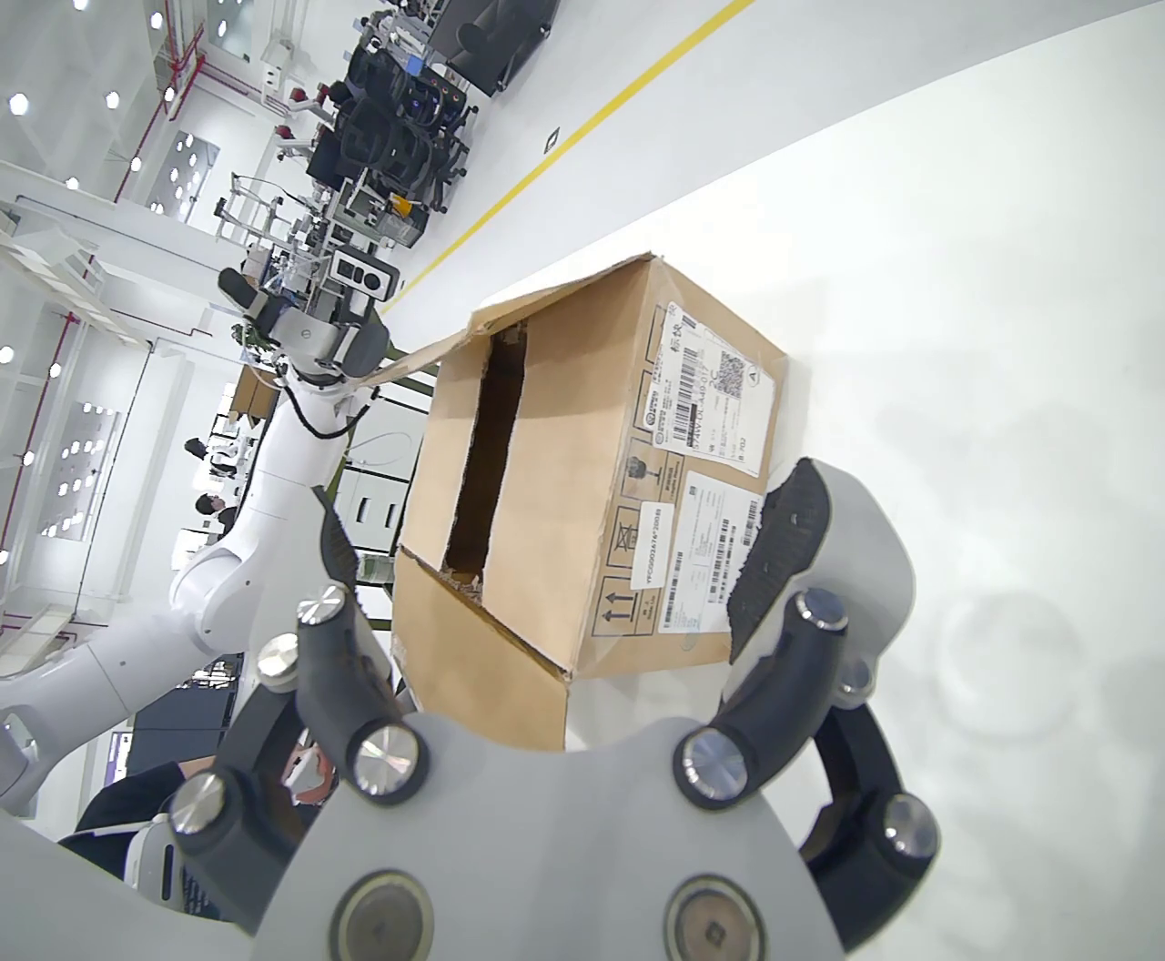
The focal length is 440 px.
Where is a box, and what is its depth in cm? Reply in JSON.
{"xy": [588, 491], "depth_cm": 23.7}
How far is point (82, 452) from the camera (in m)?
4.71
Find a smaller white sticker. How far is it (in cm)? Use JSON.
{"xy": [653, 541], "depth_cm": 24.6}
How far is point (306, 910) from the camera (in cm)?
4.3
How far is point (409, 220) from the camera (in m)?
3.93
